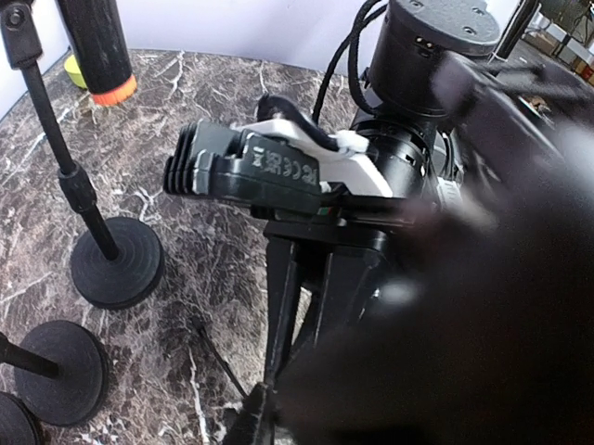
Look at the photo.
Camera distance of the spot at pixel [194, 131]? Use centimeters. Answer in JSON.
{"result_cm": 9.2}
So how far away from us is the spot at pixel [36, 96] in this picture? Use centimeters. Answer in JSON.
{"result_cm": 13.7}
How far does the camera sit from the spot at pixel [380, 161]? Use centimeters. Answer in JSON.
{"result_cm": 16.3}
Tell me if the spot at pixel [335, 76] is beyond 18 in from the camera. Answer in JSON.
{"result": true}
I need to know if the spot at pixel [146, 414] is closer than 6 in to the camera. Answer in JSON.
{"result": false}
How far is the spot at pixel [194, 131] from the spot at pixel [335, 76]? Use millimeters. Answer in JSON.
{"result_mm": 606}
